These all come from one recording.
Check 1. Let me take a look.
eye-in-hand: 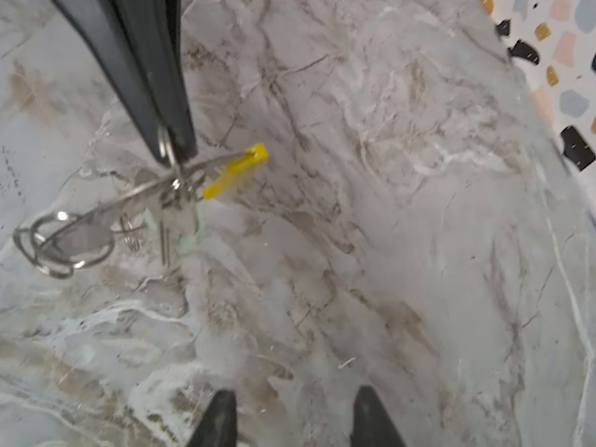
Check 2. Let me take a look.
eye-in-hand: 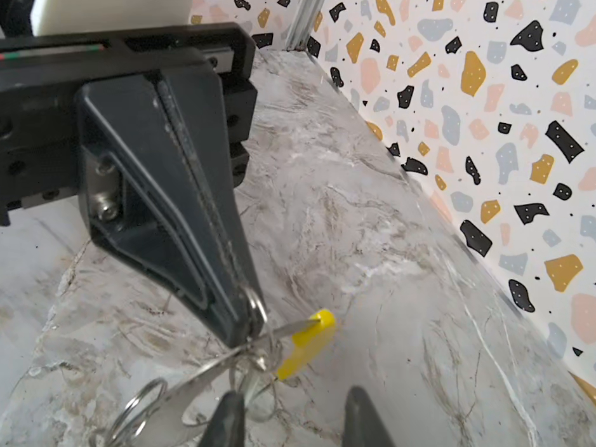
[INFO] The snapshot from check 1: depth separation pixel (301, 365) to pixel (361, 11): 16 centimeters
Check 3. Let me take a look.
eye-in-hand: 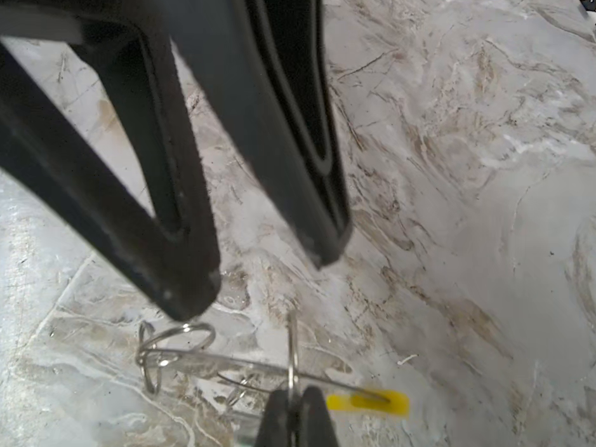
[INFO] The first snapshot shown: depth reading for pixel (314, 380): 35 centimeters
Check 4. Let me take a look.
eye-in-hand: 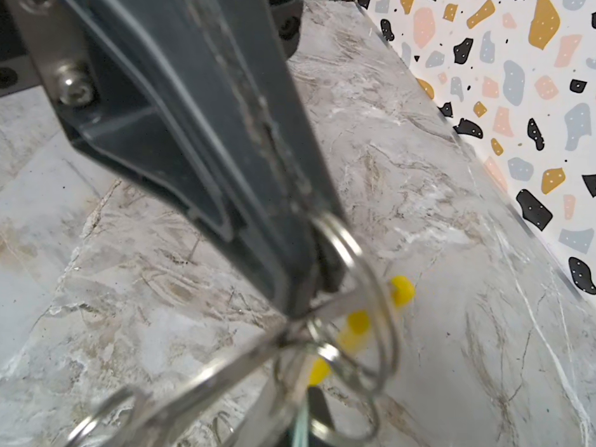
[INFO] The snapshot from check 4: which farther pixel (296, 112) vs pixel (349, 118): pixel (349, 118)
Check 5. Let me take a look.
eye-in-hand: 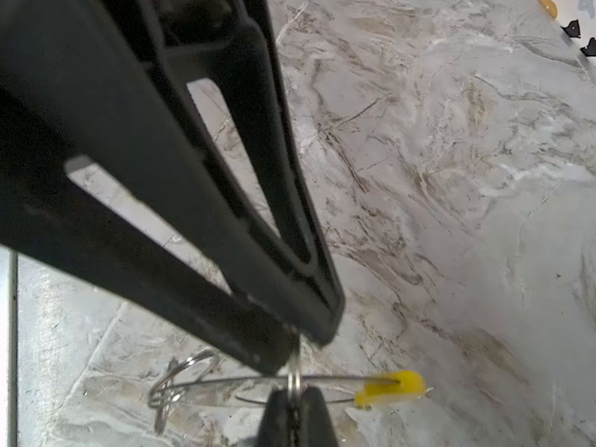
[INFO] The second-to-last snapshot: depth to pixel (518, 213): 64 centimeters
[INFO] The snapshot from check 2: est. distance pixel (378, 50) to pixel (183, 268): 73 centimeters
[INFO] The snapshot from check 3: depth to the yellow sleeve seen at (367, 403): 34 centimeters
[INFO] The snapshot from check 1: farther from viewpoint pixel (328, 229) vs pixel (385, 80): pixel (385, 80)
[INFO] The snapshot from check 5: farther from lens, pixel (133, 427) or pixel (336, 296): pixel (133, 427)
